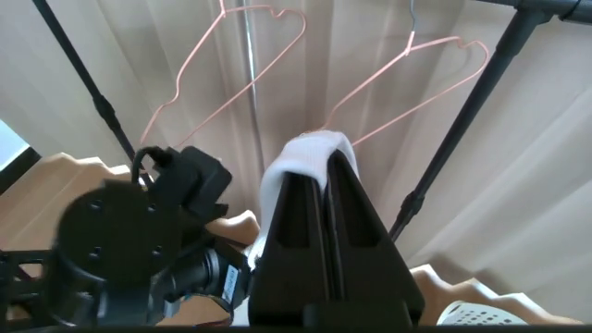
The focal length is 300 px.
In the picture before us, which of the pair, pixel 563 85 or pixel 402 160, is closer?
pixel 563 85

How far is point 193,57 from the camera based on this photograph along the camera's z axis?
751 mm

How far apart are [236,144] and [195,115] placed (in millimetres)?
189

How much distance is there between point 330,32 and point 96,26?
635 millimetres

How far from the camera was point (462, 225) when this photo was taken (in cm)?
93.8

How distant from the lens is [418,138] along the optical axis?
2.305 feet

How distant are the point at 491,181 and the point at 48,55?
1.35m

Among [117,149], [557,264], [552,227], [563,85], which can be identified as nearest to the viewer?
[563,85]

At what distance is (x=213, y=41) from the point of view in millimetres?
713

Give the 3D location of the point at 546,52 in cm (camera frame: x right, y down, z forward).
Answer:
(40.8, -18.7, 48.6)

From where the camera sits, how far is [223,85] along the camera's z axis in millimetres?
836

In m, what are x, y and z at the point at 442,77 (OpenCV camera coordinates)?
(0.276, -0.169, 0.563)

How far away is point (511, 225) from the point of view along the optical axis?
0.84 meters

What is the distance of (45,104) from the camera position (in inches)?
48.65

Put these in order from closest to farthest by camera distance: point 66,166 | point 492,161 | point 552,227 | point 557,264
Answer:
point 492,161, point 552,227, point 557,264, point 66,166

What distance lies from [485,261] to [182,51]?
1.14 metres

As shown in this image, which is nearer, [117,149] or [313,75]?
[313,75]

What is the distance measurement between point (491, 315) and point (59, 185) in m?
2.00

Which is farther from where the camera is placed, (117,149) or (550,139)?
(117,149)

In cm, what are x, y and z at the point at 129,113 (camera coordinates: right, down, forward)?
(-59.0, -19.2, 106.3)

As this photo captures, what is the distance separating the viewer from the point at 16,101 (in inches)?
50.67

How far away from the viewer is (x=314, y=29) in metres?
0.58

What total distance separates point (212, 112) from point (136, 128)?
16.19 inches
